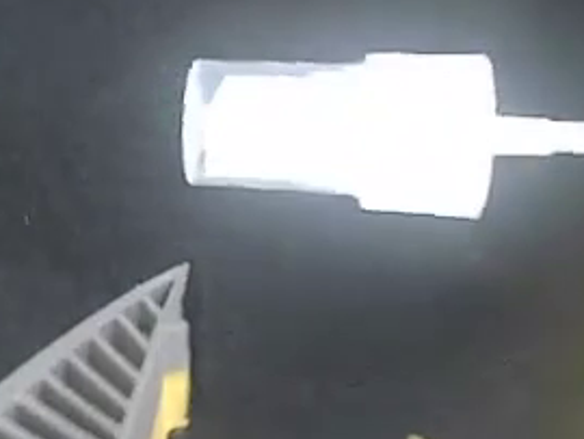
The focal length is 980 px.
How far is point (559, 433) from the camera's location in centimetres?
18.5

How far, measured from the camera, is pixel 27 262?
0.542 feet

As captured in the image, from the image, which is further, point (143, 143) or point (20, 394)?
point (143, 143)

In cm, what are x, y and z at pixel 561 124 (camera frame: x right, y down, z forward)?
(4.1, -1.4, 14.9)

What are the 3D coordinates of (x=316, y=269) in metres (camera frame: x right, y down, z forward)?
(0.004, 0.008, 0.165)

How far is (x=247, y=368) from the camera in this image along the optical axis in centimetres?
17.8

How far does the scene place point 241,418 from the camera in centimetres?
18.5

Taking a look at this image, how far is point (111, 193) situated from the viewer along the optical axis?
6.19 inches

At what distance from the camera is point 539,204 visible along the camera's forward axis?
157mm

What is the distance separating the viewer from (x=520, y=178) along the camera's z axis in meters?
0.154

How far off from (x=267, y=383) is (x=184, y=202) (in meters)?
0.041

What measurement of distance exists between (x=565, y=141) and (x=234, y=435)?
8.3 cm

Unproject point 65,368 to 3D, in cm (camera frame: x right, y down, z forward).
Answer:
(-2.5, 1.6, 11.1)

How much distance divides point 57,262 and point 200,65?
0.149ft

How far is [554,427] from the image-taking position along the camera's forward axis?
0.605 feet

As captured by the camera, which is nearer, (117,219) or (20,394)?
(20,394)

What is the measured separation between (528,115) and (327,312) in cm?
4.9

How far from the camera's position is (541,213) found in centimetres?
15.8

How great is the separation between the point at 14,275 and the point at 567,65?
96mm
